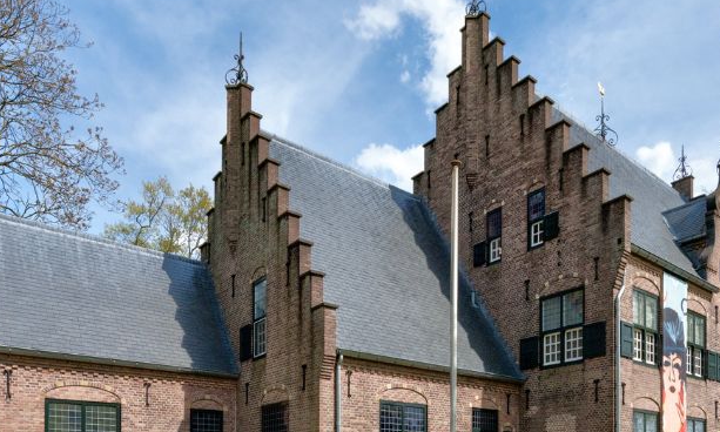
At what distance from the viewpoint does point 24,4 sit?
23759 mm

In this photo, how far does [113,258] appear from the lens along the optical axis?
2153 centimetres

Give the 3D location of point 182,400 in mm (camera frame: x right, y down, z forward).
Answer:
(-4753, 4988, 19443)

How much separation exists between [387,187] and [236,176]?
18.7 ft

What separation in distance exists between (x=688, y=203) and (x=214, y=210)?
17550 millimetres

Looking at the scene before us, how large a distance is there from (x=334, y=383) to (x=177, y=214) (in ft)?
82.9

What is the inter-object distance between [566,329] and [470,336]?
114 inches

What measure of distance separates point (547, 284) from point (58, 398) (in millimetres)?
13659

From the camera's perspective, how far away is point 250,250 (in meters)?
21.3

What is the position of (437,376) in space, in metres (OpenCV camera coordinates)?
(2.16, 4.44, 19.62)

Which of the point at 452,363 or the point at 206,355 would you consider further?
the point at 206,355

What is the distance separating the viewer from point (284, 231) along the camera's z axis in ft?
63.4

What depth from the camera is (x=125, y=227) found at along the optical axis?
135 feet

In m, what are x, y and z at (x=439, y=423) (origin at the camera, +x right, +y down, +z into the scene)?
(2.21, 5.72, 19.46)

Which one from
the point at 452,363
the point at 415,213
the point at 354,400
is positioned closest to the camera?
the point at 452,363

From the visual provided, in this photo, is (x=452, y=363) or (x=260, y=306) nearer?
(x=452, y=363)

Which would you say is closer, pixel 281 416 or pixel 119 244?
pixel 281 416

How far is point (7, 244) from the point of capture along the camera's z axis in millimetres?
19681

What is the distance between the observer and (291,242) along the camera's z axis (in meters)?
18.9

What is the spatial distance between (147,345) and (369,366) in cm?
597

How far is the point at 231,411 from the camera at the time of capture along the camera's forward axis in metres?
20.4

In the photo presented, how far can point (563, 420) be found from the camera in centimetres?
2003

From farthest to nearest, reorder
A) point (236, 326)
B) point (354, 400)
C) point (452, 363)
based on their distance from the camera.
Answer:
point (236, 326)
point (354, 400)
point (452, 363)
